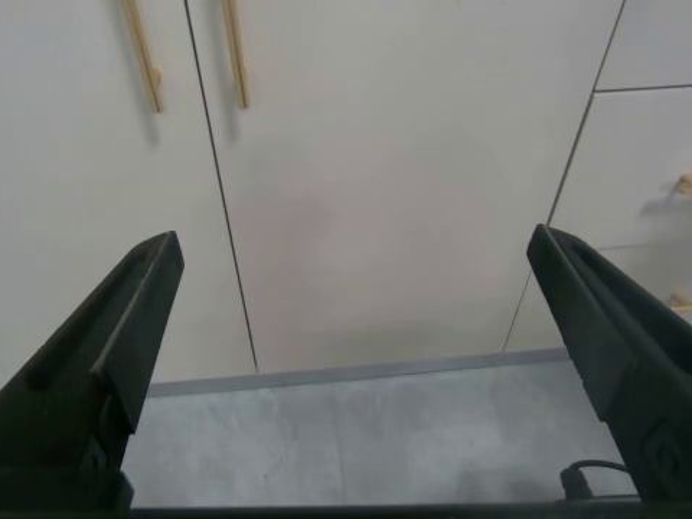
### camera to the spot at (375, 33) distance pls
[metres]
0.412 m

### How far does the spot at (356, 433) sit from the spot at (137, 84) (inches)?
22.8 in

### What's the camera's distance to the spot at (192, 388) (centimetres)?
77.1 cm

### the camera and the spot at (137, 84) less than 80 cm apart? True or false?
True

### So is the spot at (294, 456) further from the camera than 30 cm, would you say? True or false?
True

